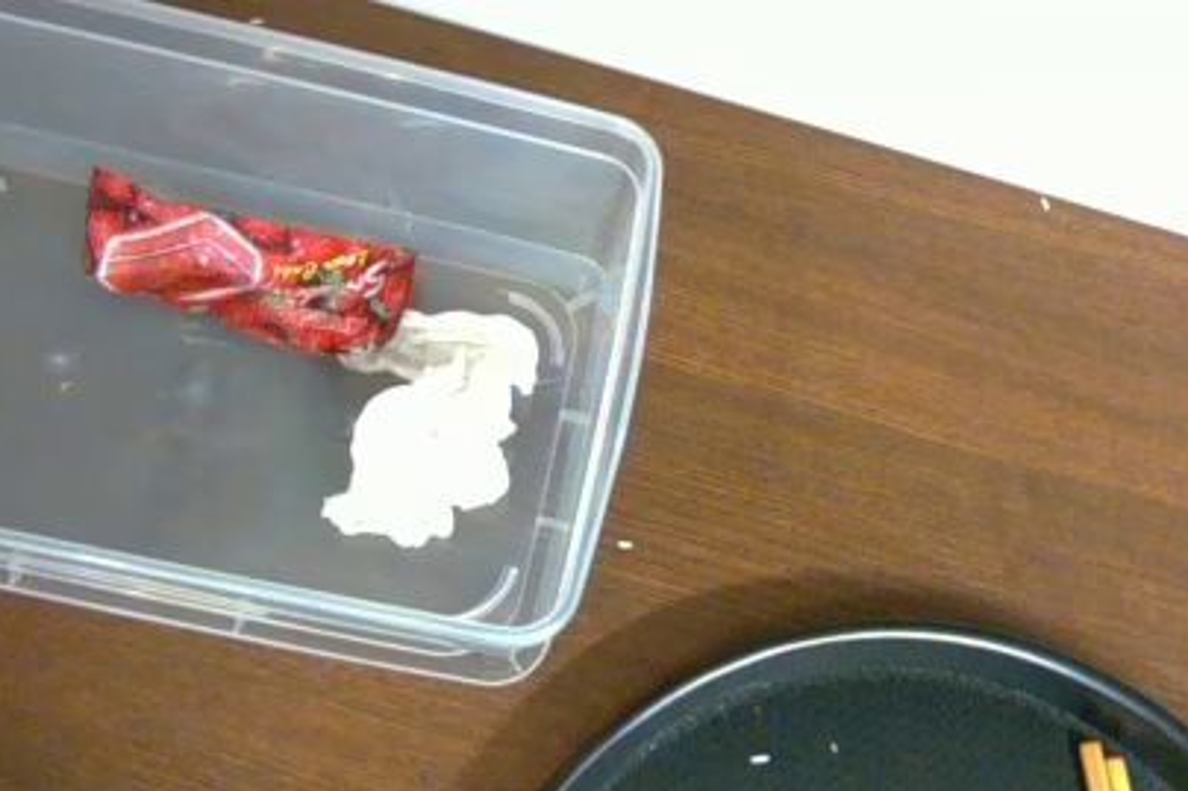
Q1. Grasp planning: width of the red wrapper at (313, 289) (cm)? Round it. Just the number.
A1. 4

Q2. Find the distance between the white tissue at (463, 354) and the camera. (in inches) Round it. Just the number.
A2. 15

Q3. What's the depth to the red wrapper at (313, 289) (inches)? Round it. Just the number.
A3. 15

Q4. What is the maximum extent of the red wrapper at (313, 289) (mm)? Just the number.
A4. 132

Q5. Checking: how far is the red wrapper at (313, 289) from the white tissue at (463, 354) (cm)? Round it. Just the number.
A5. 7

